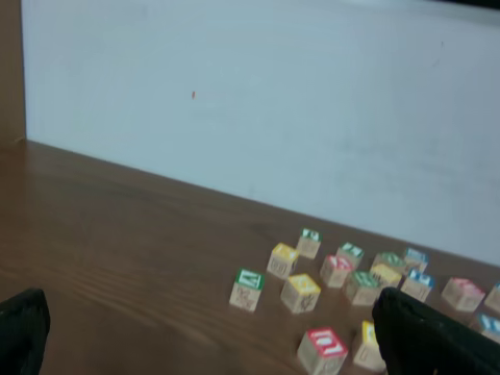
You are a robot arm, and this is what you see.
### What's the minimum gripper opening that fits around the green-lettered cube near (249, 282)?
~2.9 cm

### How much jaw opening does the yellow-faced cube near (300, 295) require?
~4.6 cm

### What would the green-lettered cube near (249, 282) measure tip to tip?
~4.3 cm

### How far is the yellow-faced cube near (300, 295) located from the green-lettered cube near (249, 282)?
~5.9 cm

